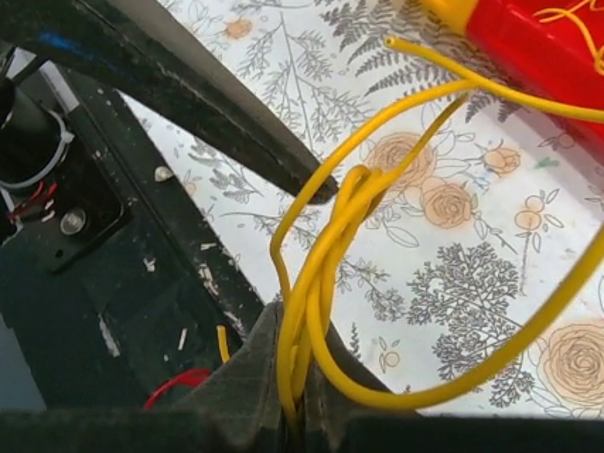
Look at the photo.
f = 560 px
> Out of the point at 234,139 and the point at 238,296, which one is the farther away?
the point at 238,296
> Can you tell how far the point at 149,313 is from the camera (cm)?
34.2 cm
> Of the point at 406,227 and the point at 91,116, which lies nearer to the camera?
the point at 406,227
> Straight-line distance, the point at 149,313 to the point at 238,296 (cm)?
5.9 cm
